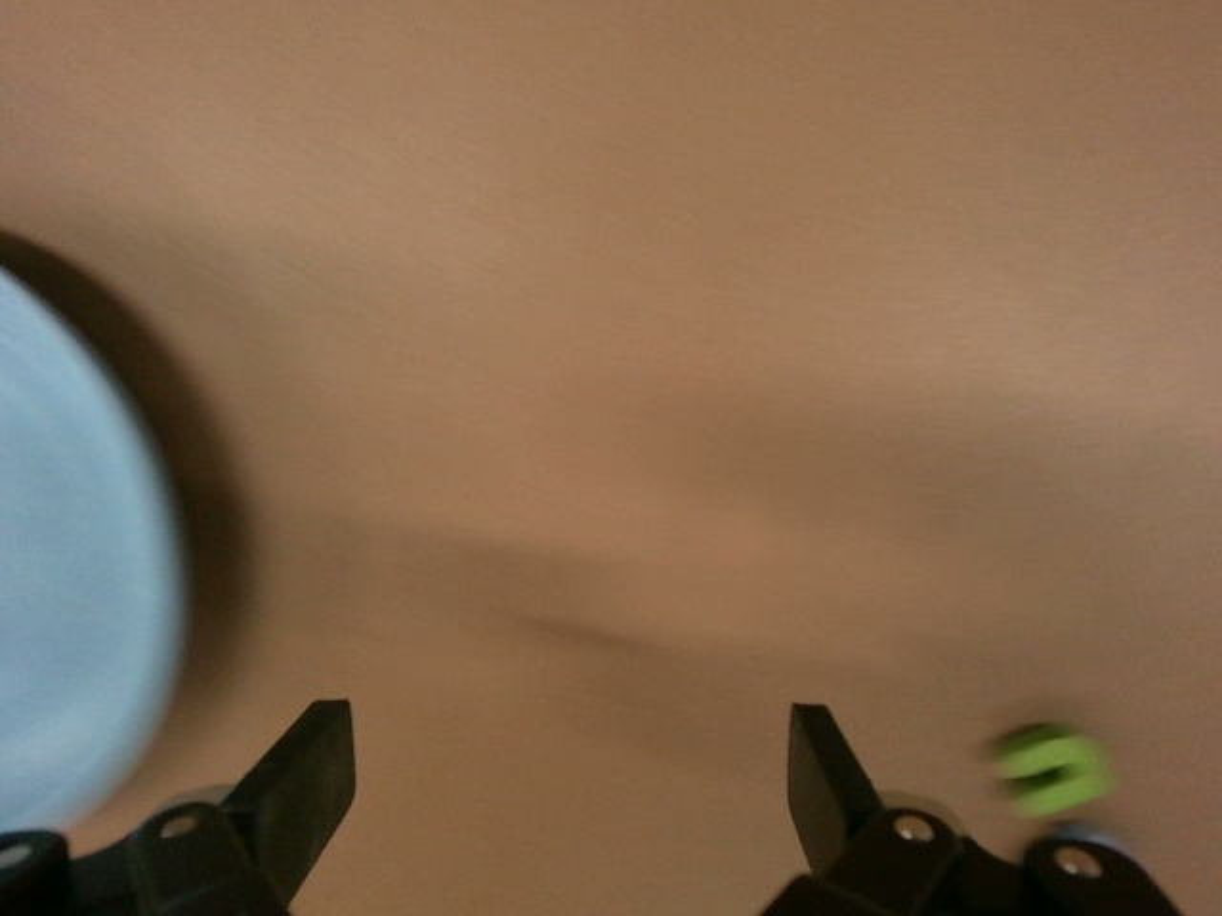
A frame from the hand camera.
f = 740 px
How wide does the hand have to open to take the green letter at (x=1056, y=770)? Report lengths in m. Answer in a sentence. The span of the green letter at (x=1056, y=770) from edge to edge is 0.032 m.
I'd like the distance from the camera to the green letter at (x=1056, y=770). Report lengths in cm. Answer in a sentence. Along the camera's viewing axis, the green letter at (x=1056, y=770) is 22.6 cm out.
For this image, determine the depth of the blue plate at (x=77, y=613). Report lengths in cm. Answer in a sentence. Measured from the camera, the blue plate at (x=77, y=613) is 22.8 cm away.
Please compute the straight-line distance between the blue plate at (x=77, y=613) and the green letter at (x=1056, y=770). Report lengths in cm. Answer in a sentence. A straight line from the blue plate at (x=77, y=613) to the green letter at (x=1056, y=770) would be 30.7 cm long.
